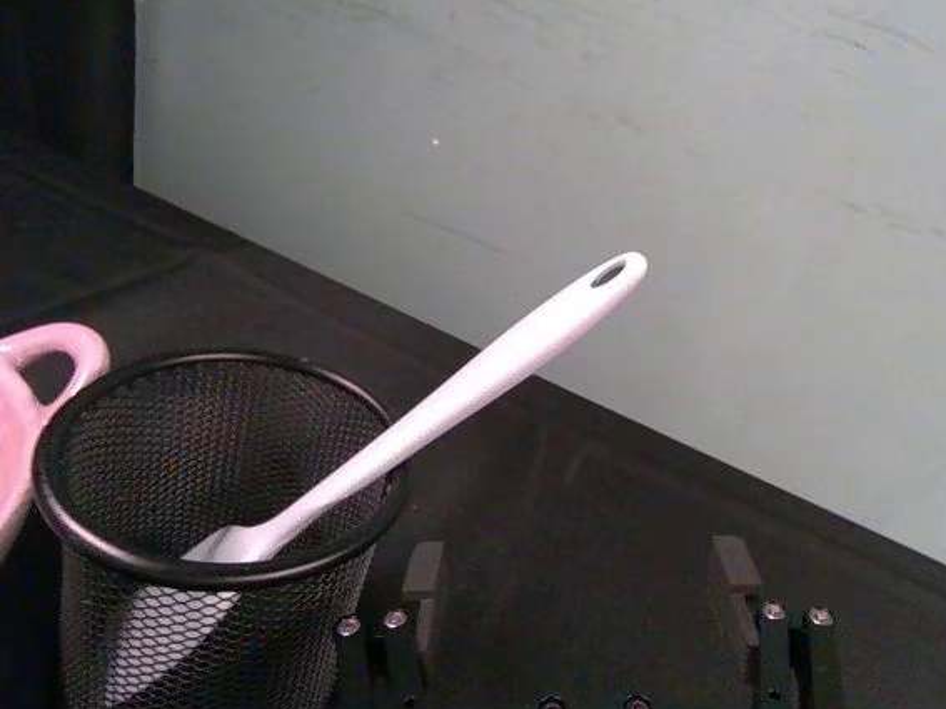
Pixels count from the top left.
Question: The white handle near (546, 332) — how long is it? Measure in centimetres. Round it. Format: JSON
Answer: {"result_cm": 13}

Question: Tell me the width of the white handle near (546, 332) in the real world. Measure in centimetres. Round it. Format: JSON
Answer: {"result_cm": 1}

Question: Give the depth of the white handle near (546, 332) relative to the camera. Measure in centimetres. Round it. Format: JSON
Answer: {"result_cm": 17}

